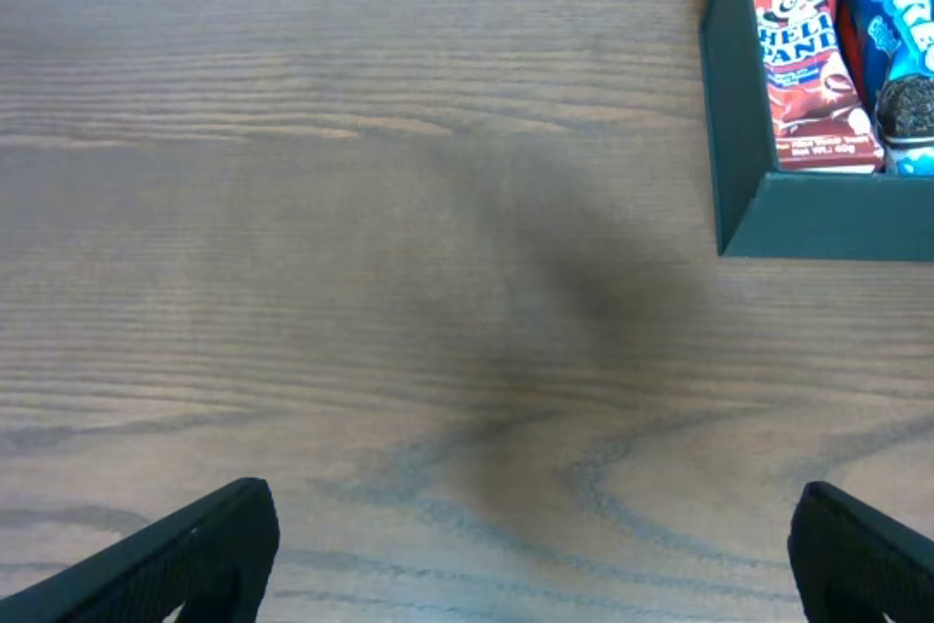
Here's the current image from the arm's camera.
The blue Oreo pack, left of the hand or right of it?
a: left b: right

b: right

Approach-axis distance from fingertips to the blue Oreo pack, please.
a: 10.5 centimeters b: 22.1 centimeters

b: 22.1 centimeters

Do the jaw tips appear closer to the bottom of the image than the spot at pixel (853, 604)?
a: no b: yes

a: no

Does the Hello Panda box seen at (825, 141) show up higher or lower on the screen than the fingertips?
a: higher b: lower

a: higher

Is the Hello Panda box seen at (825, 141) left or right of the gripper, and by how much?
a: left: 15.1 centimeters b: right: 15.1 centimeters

b: right: 15.1 centimeters

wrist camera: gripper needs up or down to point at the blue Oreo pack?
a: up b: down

a: up

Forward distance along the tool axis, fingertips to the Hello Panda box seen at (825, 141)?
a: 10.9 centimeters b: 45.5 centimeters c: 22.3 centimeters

c: 22.3 centimeters

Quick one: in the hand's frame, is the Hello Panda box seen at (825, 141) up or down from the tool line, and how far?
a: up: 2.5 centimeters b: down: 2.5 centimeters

a: up: 2.5 centimeters

